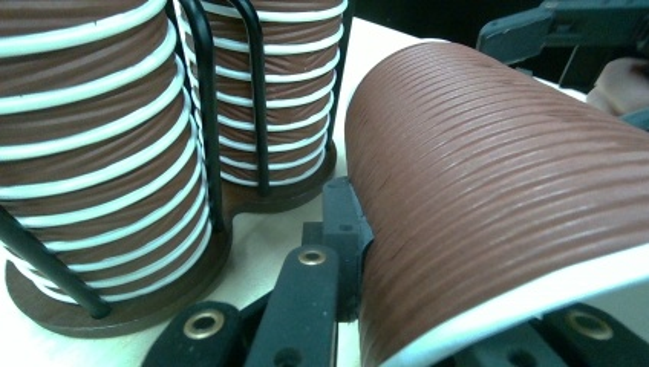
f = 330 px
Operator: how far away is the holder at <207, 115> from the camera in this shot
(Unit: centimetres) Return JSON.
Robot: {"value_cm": 13.6}
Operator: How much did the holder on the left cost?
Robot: I can't tell its price from a photo.
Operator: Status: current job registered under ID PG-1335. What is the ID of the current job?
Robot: PG-1335
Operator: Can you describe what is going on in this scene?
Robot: A dark gripper is around a brown, ribbed cup lying on its side on a pale surface. To the left, two stacks of similar brown cups with white rims stand in a holder with a brown base and black rods. The background at the top is dark, and part of a hand seems to show at the right edge.
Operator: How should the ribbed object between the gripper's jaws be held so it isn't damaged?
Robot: Grip it gently and evenly on its sides, since squeezing too hard could dent or crush it.
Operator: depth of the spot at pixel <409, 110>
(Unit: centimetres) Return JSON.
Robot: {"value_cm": 9.4}
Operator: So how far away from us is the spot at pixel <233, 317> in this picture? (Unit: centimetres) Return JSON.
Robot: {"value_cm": 6.0}
